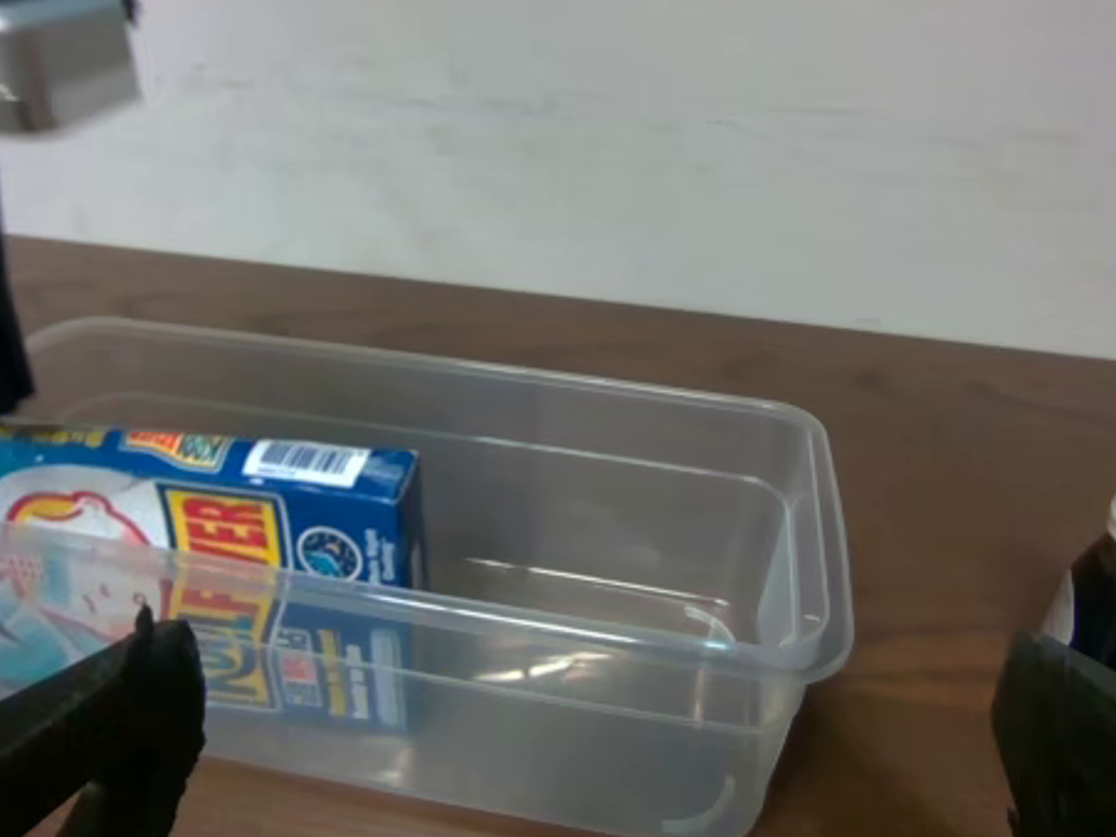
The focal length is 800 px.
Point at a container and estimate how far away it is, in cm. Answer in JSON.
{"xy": [623, 628], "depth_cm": 20.2}
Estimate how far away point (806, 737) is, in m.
0.290
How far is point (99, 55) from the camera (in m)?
0.167
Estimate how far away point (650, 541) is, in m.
0.338
